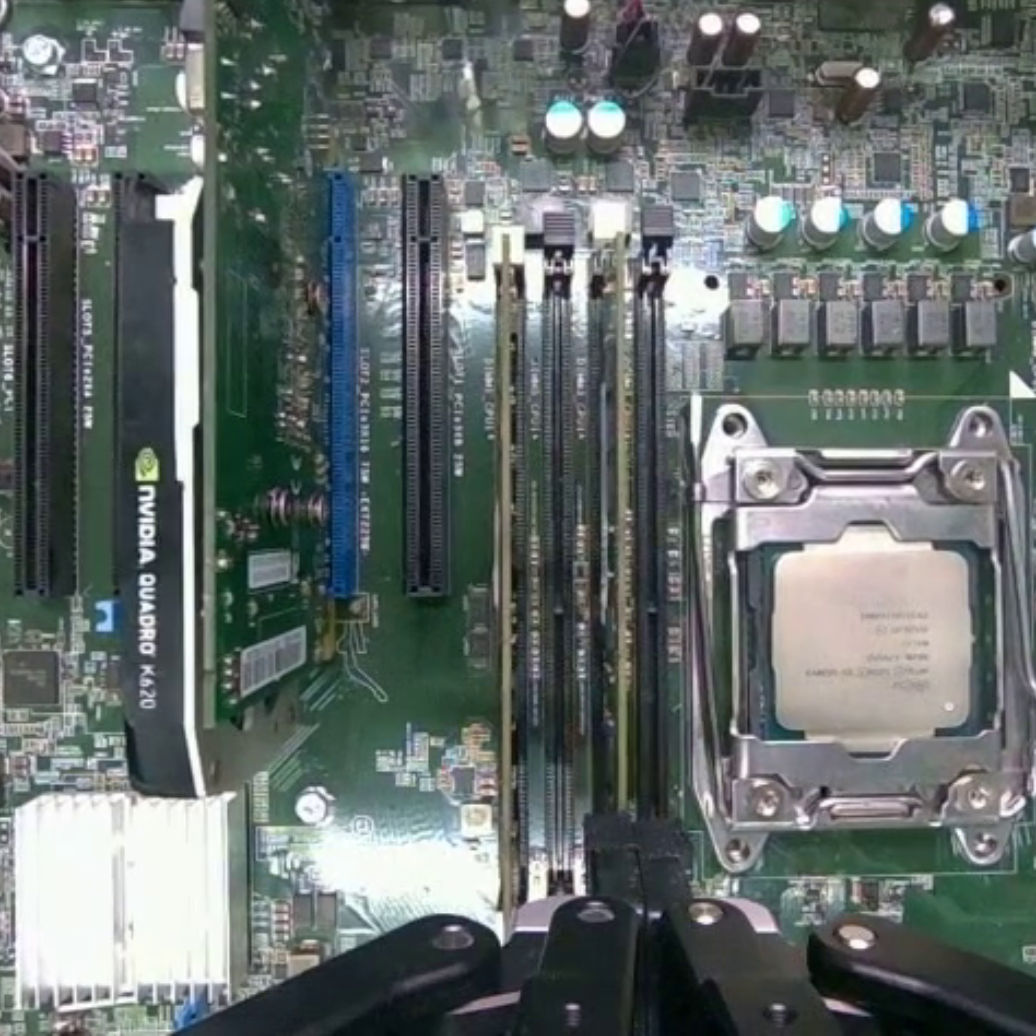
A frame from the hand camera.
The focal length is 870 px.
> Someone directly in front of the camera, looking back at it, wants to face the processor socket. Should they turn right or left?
left
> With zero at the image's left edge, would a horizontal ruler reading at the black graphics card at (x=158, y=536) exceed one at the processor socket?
no
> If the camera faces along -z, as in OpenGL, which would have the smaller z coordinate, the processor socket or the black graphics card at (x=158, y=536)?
the processor socket
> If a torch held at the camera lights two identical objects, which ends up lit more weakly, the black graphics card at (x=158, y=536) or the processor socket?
the processor socket
